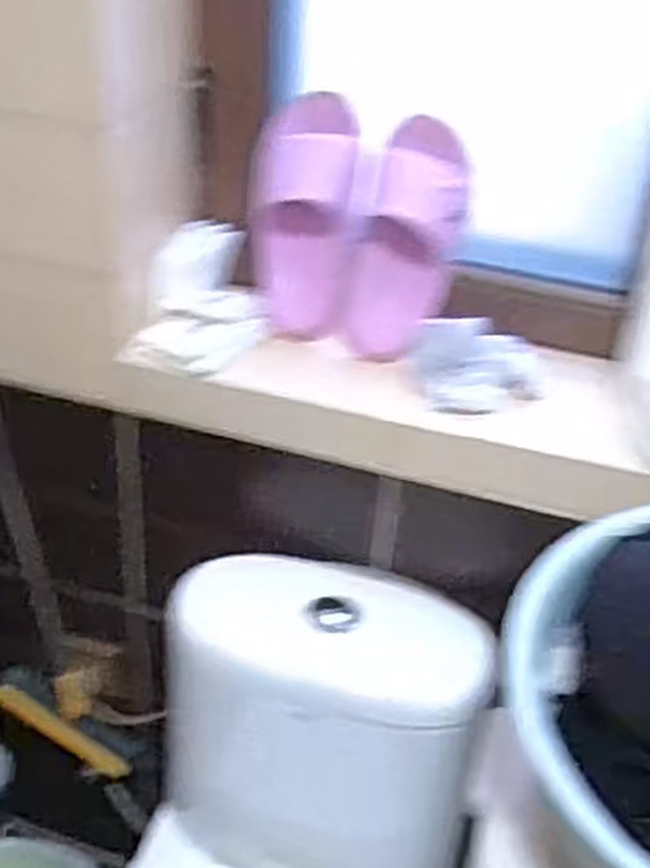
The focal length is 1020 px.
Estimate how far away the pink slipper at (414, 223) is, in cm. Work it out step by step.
Edge pixels: (442, 120), (377, 361)
Physical size parallel to the image plane ≈ 26.1 cm
Apparent size = √((442 − 377)² + (361 − 120)²) = 250 px
Depth = focal length × physical size ÷ apparent size = 1020 × 26.1 ÷ 250 = 106.5 cm
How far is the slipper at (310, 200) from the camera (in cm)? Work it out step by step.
Edge pixels: (307, 93), (297, 339)
Physical size parallel to the image plane ≈ 26.2 cm
Apparent size = √((307 − 297)² + (339 − 93)²) = 246 px
Depth = focal length × physical size ÷ apparent size = 1020 × 26.2 ÷ 246 = 108.6 cm
